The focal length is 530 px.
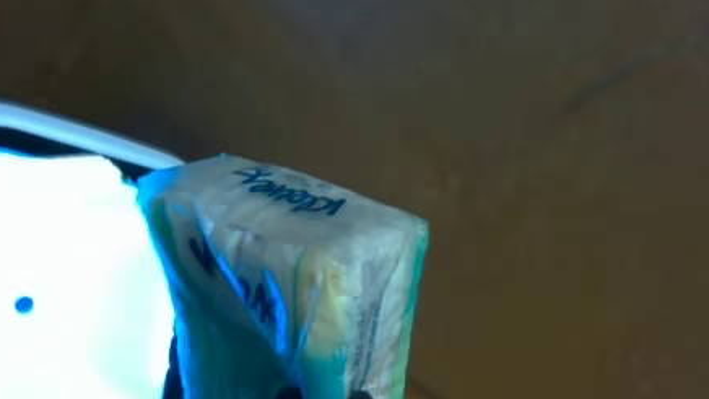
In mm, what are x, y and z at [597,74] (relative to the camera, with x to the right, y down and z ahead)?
(83, -43, 184)

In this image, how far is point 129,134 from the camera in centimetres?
23.8

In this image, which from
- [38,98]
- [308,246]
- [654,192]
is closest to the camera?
[308,246]

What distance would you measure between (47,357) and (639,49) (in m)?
0.198

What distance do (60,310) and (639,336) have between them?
0.862 ft

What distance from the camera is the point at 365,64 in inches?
7.74

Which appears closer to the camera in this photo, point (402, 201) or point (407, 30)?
point (407, 30)

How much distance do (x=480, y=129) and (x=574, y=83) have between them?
0.037m

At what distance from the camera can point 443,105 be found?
0.665ft

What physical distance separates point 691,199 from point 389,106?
0.125 metres

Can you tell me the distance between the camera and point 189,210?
0.104m

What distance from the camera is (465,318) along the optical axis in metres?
0.284

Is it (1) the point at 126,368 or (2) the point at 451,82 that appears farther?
(2) the point at 451,82

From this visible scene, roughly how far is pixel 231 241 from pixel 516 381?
0.268m

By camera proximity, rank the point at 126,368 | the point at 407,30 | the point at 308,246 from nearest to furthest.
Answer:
the point at 308,246
the point at 126,368
the point at 407,30

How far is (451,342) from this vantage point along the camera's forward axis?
298 millimetres

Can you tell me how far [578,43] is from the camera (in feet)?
0.585

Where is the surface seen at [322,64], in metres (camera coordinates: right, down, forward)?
(-0.012, -0.050, 0.200)

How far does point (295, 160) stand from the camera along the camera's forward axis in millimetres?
232

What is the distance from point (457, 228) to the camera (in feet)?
0.795

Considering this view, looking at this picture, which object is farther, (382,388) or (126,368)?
(126,368)

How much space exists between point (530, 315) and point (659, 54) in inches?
5.71

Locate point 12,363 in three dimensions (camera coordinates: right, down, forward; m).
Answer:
(-0.083, 0.040, 0.123)
